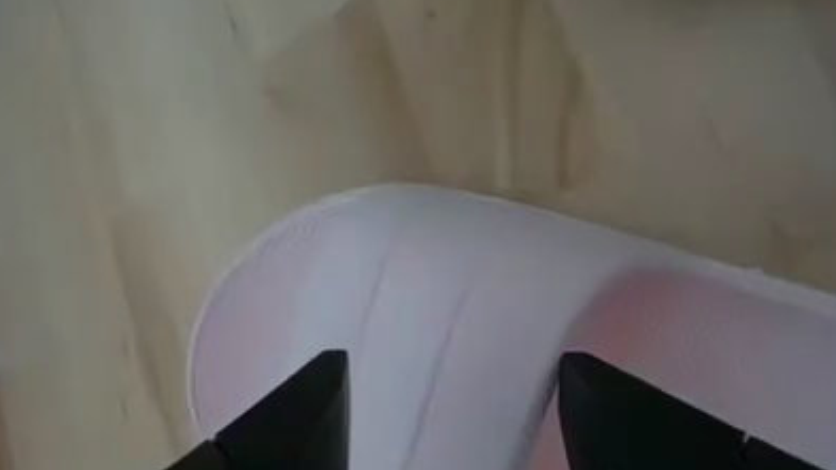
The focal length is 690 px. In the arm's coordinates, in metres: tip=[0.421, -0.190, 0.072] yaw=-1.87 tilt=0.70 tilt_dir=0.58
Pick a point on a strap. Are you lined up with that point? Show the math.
Strap: at (443, 434)
Spot straight below the gripper: (514, 379)
Gap right in the picture ≈ -0.015 m
Gap up in the picture ≈ -0.012 m
Picture right, in the arm's axes = (cos(yaw), sin(yaw)) = (cos(-1.87), sin(-1.87)) = (-0.295, -0.956)
Picture up, in the arm's axes = (-sin(yaw), cos(yaw)) = (0.956, -0.295)
Move = gap right · picture right + gap up · picture up = -0.015 · (-0.295, -0.956) + (-0.012) · (0.956, -0.295) = (-0.007, 0.018) m
Goal = tip + move = (0.421, -0.190) + (-0.007, 0.018) = (0.414, -0.172) m
Distance to move = √((-0.007)² + 0.018²) = 0.019 m
Lined up (within 0.02 m)? 0.019 < 0.02, so yes
